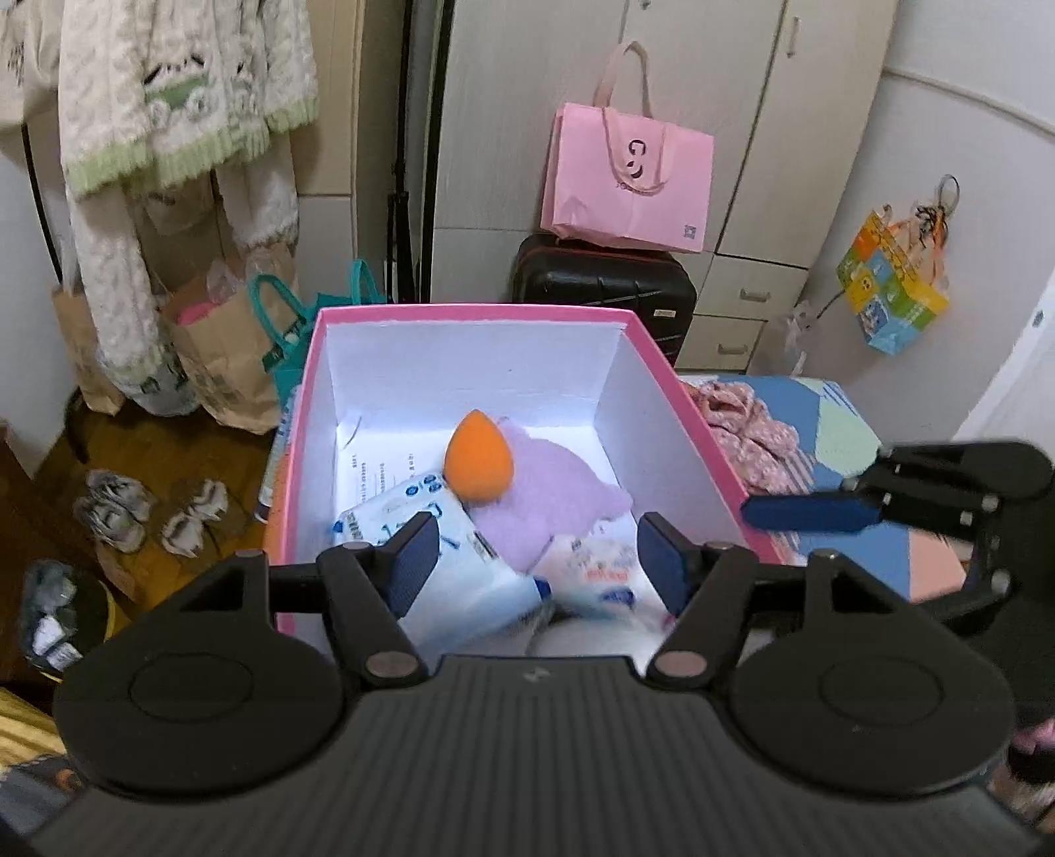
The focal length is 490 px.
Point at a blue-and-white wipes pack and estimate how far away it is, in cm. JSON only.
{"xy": [467, 578], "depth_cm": 21.6}
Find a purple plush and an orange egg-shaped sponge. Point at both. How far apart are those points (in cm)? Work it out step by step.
Purple plush: at (560, 488), depth ≈ 30.1 cm
Orange egg-shaped sponge: at (478, 462), depth ≈ 27.7 cm
Difference across the image ≈ 5.1 cm
Depth difference = 30.1 - 27.7 = 2.4 cm
Distance = sqrt(difference across the image^2 + depth difference^2) = sqrt(5.1^2 + 2.4^2) = 5.6 cm
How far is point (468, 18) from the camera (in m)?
0.692
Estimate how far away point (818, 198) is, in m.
1.040
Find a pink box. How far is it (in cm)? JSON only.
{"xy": [461, 310], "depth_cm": 29.9}
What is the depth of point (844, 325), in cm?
109.1
